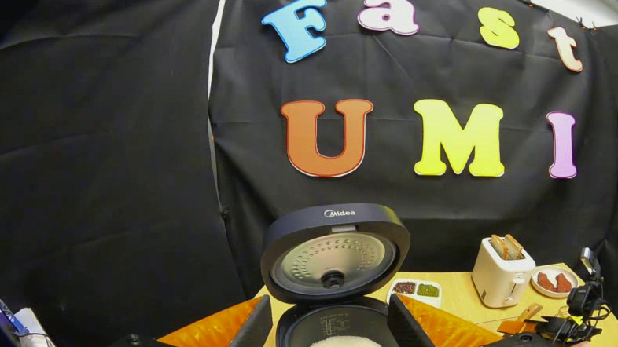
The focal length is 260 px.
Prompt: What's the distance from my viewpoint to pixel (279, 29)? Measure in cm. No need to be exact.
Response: 83

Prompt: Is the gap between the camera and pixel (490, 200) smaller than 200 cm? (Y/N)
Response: Y

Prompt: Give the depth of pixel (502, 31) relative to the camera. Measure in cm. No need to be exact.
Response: 59

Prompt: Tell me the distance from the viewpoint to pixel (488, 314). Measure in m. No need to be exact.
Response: 0.41

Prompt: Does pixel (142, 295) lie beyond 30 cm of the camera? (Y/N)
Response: Y

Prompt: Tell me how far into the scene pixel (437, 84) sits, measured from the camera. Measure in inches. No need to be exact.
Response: 29

